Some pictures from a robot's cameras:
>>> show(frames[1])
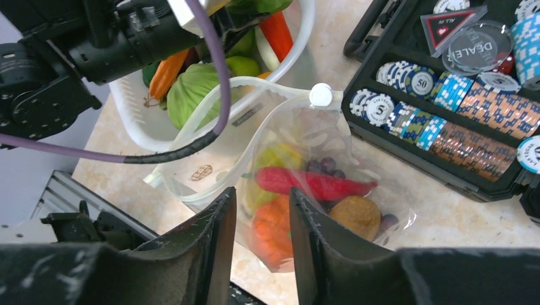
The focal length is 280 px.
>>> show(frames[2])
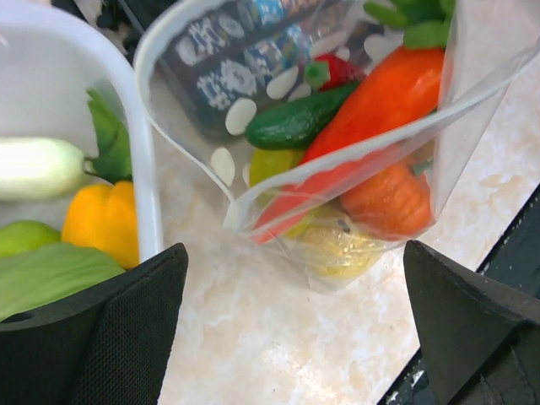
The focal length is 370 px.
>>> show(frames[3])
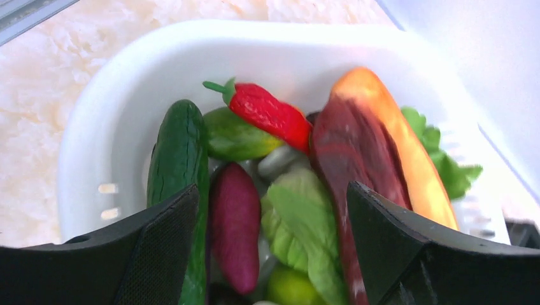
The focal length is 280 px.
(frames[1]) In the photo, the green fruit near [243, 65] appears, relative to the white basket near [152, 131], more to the right.
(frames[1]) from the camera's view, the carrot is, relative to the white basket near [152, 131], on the right.
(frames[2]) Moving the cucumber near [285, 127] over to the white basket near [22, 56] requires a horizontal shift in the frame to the left.
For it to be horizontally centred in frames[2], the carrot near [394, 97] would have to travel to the left.
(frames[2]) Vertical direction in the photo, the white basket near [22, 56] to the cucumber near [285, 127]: down.
